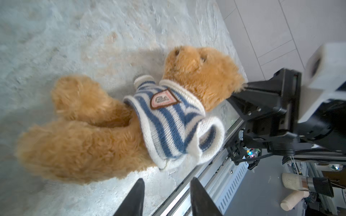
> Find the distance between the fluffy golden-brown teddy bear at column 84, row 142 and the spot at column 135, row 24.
27.6 centimeters
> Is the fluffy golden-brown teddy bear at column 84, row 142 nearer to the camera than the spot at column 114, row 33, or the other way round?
the fluffy golden-brown teddy bear at column 84, row 142
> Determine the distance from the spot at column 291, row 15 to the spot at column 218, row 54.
54.8 centimeters
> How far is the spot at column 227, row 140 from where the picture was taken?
38.3 centimeters
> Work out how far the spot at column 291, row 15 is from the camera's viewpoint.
45.8 centimeters
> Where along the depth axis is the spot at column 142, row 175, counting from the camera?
21.9 centimeters
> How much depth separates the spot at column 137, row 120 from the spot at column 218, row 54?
4.4 centimeters
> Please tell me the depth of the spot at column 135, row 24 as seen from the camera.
27.9 centimeters
